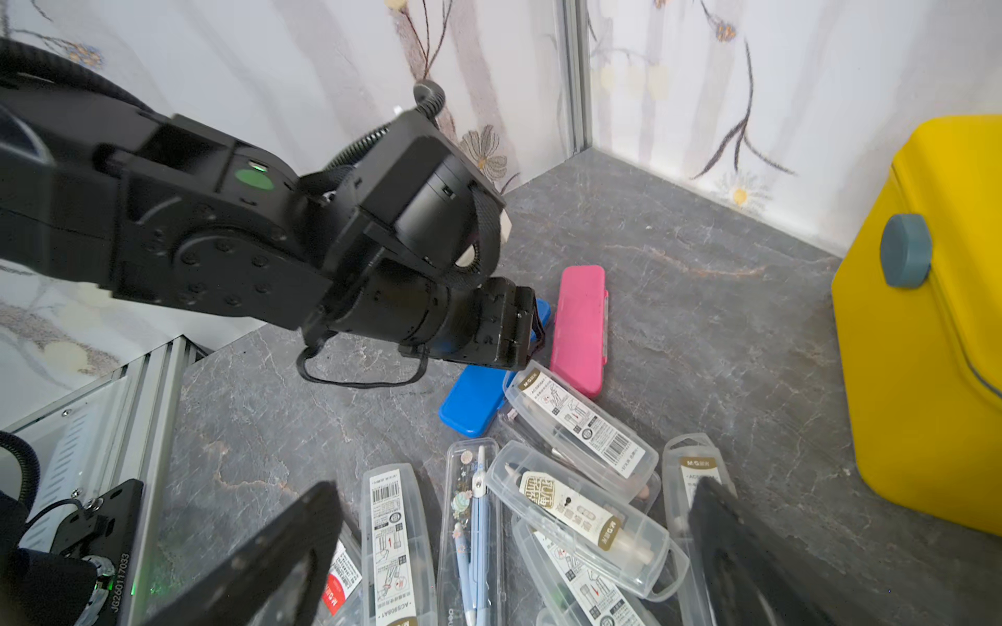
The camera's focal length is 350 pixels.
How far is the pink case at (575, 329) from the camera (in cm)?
35.7
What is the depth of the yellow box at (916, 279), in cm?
21.8
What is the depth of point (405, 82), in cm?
50.9
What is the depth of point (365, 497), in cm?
29.1
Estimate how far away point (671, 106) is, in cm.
50.6
